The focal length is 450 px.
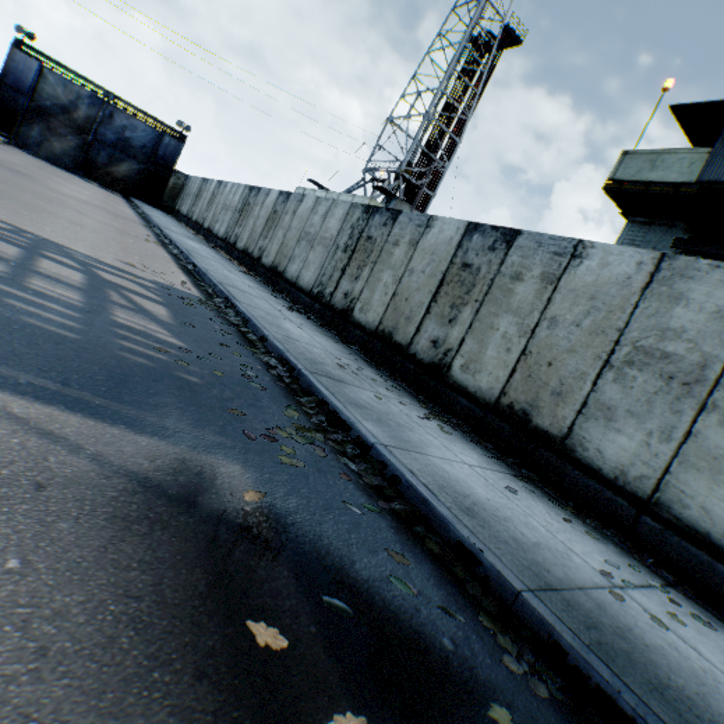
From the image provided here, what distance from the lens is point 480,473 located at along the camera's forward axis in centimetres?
522

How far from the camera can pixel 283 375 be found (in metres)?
6.01

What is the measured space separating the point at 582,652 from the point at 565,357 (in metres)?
4.41

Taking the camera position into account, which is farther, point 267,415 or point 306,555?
point 267,415

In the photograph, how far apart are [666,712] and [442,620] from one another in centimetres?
121

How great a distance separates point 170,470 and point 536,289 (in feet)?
19.9

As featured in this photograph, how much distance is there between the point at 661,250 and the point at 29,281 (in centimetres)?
1229

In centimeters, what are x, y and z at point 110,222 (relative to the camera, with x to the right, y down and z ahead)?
(-764, -427, 1341)

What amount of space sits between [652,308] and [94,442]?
242 inches

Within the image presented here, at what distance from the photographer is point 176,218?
31.9 meters

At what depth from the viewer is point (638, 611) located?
11.7 ft

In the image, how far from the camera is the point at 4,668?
1.42 m

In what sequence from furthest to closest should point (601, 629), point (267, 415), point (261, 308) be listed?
point (261, 308) > point (267, 415) > point (601, 629)

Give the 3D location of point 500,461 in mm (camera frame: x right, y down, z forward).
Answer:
(1931, 1366, 6322)

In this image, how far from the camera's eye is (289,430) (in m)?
4.29

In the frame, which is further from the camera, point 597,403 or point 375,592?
point 597,403

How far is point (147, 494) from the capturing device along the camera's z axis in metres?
2.47

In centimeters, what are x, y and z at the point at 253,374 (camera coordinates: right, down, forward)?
(-132, 14, 544)

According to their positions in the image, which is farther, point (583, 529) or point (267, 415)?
point (583, 529)

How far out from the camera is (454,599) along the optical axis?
2916 millimetres

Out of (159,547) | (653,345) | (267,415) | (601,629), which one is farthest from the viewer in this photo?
(653,345)

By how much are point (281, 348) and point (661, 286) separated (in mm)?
5176

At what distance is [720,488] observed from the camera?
468 cm
